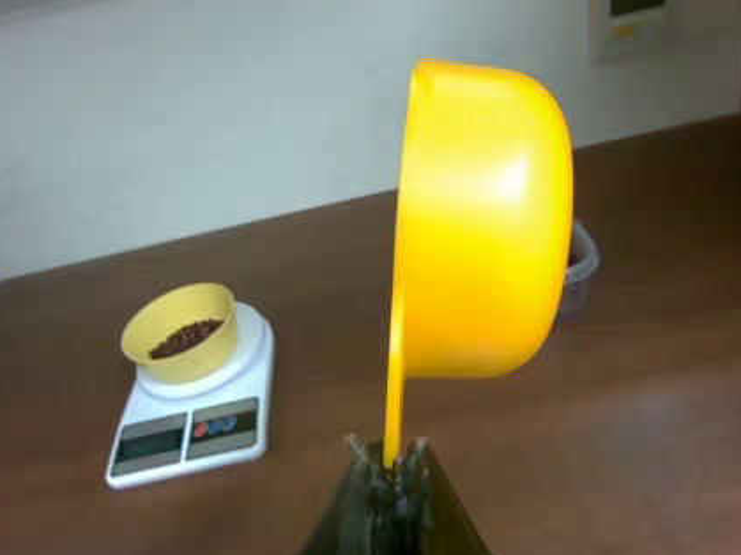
The pale yellow bowl @ (197, 303) measures 4.5 inches across.
The yellow scoop @ (483, 230) and the white scale @ (191, 428) sit about 21.1 inches from each other.
